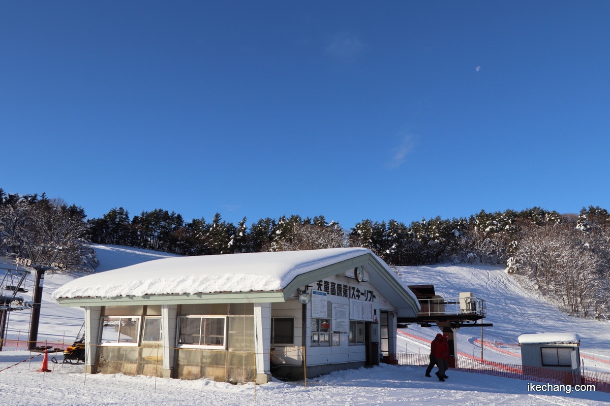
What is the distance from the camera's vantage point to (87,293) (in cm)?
1355

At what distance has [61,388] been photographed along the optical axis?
1095 centimetres

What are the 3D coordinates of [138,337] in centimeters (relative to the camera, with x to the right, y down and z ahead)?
(-524, 425, 1371)

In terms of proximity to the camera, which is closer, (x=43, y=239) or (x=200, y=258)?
(x=200, y=258)

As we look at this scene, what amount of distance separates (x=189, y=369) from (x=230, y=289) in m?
3.21

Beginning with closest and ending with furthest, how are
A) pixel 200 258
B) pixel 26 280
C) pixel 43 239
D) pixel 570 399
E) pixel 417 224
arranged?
pixel 570 399 → pixel 200 258 → pixel 26 280 → pixel 43 239 → pixel 417 224

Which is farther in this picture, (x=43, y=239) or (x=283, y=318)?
(x=43, y=239)

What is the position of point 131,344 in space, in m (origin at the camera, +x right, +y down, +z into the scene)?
(-5.48, 4.50, 13.79)

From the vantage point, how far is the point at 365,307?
16859 millimetres

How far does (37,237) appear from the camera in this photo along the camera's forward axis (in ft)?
161

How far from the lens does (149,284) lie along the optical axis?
12570 millimetres

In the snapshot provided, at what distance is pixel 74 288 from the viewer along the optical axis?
45.4ft

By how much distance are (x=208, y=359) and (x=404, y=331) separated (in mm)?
26420

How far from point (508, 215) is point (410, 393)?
76260 mm

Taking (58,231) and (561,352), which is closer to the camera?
(561,352)

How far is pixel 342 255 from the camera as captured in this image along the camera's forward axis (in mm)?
13969

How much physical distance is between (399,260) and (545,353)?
56.6 m

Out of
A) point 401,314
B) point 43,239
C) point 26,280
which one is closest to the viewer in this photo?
point 401,314

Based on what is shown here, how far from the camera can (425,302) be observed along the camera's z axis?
81.1 ft

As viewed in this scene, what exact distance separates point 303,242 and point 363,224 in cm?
1923

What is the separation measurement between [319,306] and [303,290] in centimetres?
103

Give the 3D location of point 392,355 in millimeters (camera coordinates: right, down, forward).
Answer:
(3728, 6532, 18625)

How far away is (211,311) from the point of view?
41.9 feet
